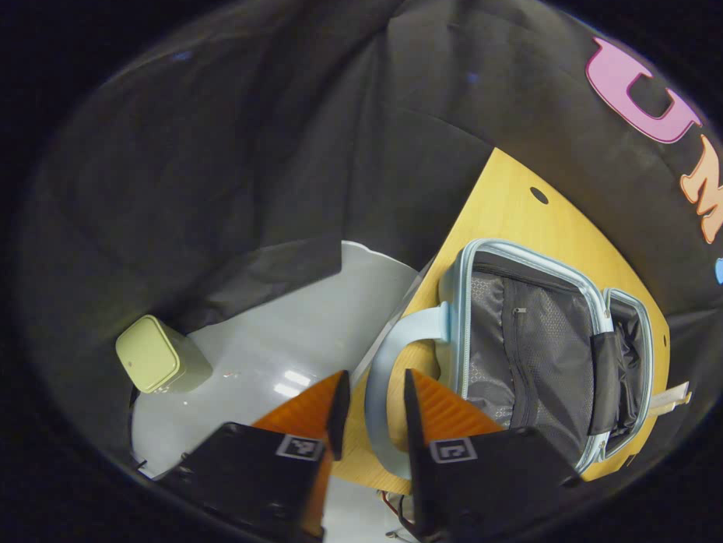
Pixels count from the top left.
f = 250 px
[INFO] how much farther the surface at column 352, row 181 is than the surface at column 531, row 306: 54.3 cm
[INFO] closer: the surface at column 474, row 238 or the surface at column 331, row 253: The surface at column 474, row 238
[INFO] farther one between the surface at column 461, row 308 and the surface at column 468, row 174: The surface at column 468, row 174
[INFO] the surface at column 403, row 280 distance to camera: 105.2 cm
[INFO] d(the surface at column 461, row 308, the surface at column 403, row 280): 89.2 cm
[INFO] range the surface at column 331, row 253 to the surface at column 352, row 181: 30.6 cm
